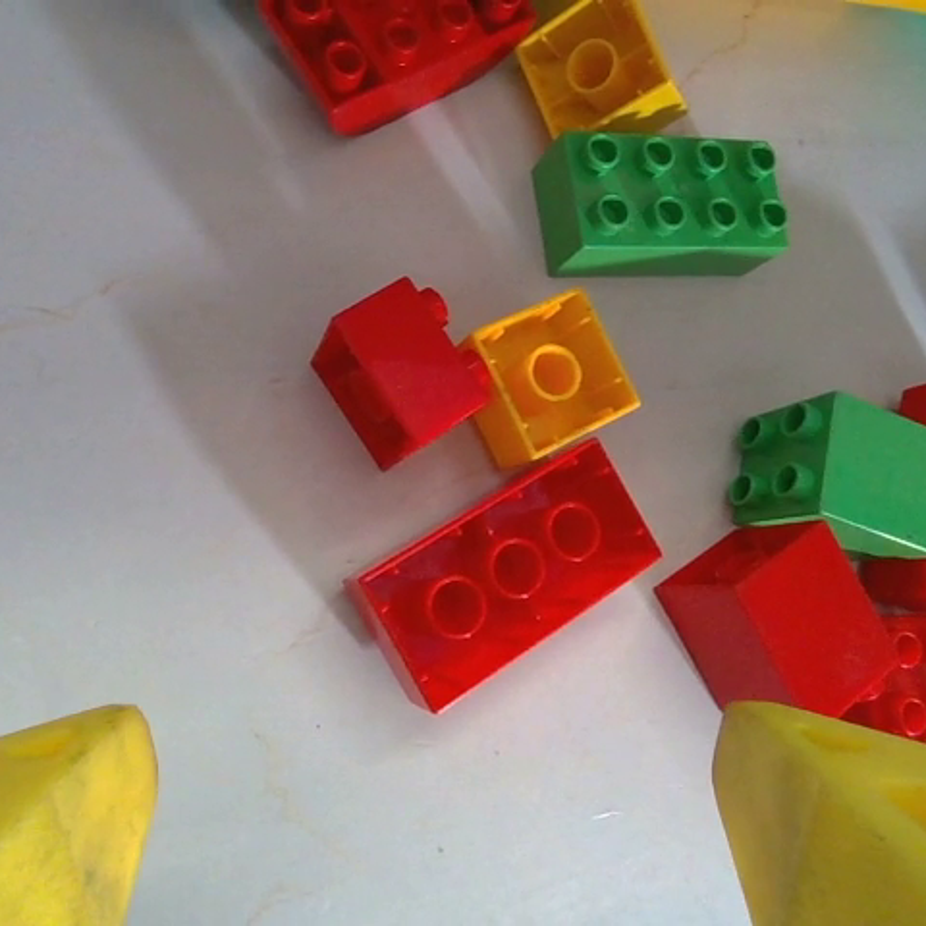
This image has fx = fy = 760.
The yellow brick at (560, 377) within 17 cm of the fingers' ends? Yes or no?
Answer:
yes
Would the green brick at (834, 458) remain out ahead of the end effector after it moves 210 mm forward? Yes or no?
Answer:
no
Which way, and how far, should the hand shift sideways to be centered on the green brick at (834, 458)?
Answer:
right by 9.6 cm
